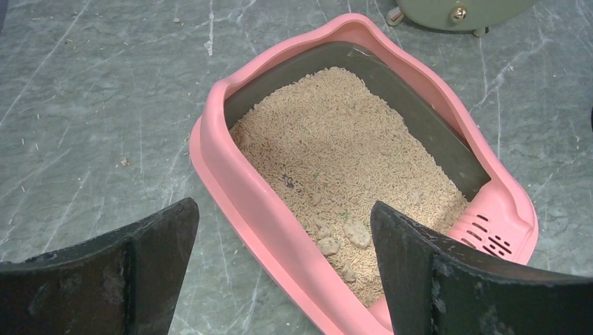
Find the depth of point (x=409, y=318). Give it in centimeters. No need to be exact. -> 10 centimeters.
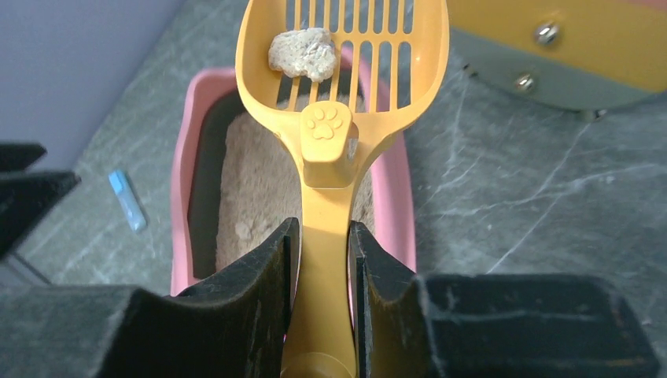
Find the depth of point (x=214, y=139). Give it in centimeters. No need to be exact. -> 48 centimeters.
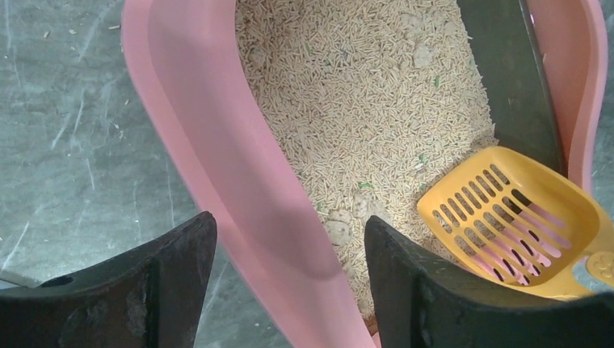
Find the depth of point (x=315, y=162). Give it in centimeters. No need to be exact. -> 26 centimeters.
